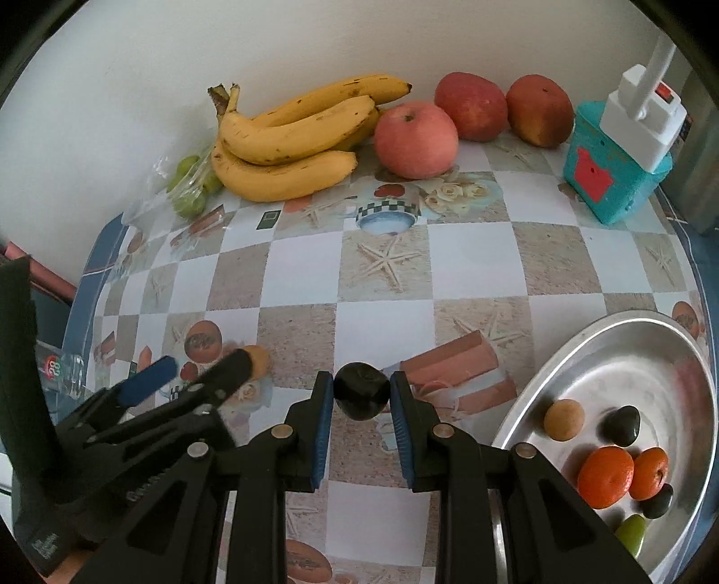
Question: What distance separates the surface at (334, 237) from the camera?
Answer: 219 millimeters

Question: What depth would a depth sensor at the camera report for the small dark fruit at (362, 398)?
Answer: 118 millimeters

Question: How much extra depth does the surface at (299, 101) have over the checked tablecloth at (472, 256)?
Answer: 32 millimeters

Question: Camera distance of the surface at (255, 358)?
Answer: 182 millimeters

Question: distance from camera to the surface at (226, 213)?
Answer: 282 millimeters

